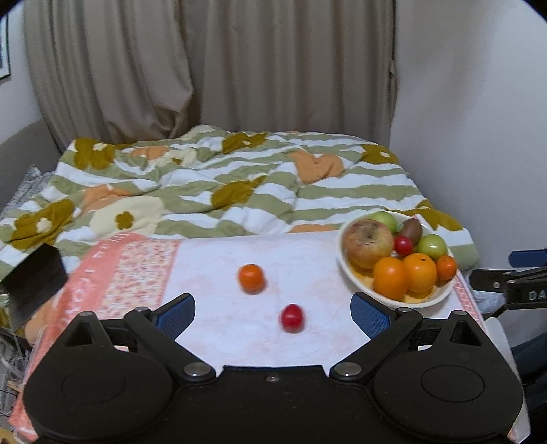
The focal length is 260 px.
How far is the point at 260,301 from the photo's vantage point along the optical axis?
1.114 ft

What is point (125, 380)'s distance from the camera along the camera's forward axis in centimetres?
5.0

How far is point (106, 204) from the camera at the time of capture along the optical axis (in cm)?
77.5

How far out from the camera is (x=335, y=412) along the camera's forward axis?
0.047 meters

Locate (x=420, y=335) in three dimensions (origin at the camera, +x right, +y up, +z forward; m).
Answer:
(0.059, -0.039, 0.085)

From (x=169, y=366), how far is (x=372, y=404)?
0.179 feet

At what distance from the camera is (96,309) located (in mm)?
316

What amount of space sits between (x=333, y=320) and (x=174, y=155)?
1.018m

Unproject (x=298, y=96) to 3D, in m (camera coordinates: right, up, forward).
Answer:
(0.138, 0.789, 1.263)

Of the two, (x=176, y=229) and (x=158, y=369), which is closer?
(x=158, y=369)

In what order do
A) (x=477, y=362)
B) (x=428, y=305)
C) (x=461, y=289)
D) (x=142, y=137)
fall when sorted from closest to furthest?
1. (x=477, y=362)
2. (x=428, y=305)
3. (x=461, y=289)
4. (x=142, y=137)

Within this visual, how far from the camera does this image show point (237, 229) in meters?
0.668

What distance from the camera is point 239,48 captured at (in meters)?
1.063

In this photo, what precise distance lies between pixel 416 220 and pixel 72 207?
1120mm

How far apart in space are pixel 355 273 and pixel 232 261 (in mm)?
186

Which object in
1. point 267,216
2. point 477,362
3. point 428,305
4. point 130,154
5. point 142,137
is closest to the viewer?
point 477,362

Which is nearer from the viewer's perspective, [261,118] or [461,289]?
[461,289]

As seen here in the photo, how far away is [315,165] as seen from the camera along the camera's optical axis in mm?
942

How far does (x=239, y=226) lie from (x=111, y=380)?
0.631m

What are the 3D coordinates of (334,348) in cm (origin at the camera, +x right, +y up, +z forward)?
(7.3, -13.3, 28.4)

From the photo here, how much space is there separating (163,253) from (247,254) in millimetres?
146

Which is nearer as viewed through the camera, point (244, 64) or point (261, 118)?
point (244, 64)

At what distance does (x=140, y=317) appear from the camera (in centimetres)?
9.0
